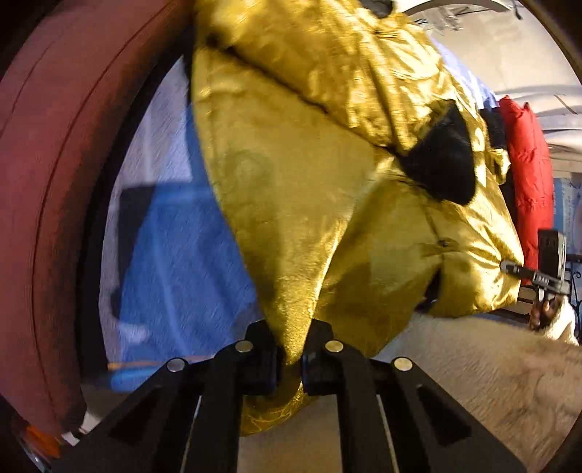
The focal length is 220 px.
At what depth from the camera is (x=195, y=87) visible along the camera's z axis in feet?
0.404

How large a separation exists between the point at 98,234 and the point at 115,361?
4.01 inches

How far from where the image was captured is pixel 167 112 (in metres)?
0.130

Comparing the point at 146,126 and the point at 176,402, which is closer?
the point at 176,402

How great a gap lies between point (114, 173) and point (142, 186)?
0.093 feet

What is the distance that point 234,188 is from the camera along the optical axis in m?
0.123

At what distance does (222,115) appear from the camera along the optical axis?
4.99 inches

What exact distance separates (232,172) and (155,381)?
0.372ft

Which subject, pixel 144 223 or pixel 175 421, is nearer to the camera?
pixel 175 421

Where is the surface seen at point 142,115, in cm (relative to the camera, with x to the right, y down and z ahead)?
(-11.5, -10.0, 12.3)

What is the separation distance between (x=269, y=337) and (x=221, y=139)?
0.384 feet

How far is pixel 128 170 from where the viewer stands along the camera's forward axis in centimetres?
12.5

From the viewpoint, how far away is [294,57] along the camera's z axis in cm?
12.0

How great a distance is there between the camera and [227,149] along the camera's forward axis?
4.95 inches

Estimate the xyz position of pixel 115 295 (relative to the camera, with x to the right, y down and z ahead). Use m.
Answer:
(-0.130, 0.038, 0.125)

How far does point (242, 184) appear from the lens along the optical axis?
0.405 feet
